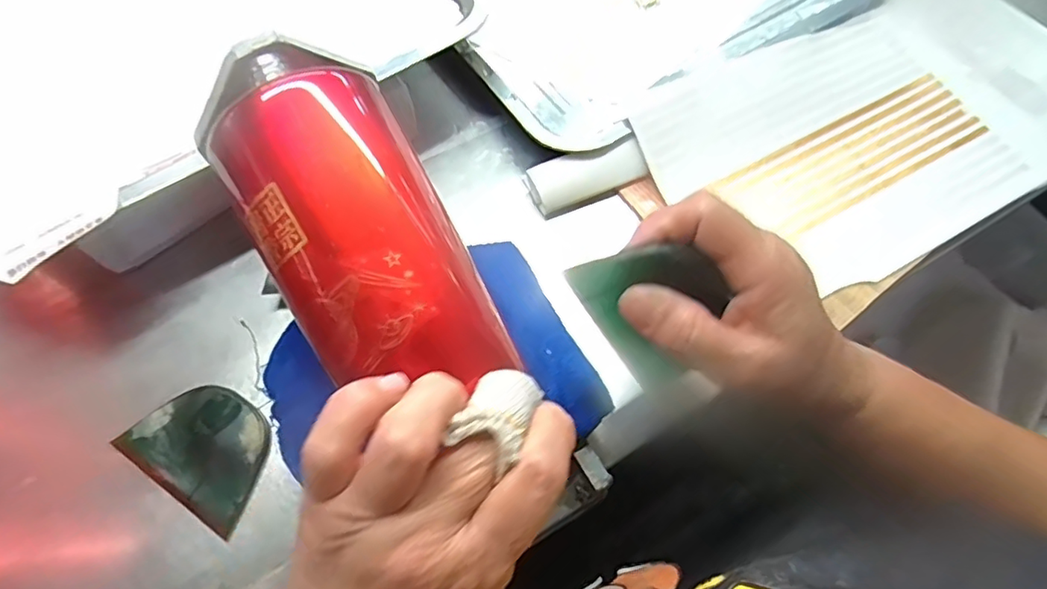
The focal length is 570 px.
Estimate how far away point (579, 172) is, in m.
0.374
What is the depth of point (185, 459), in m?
0.310
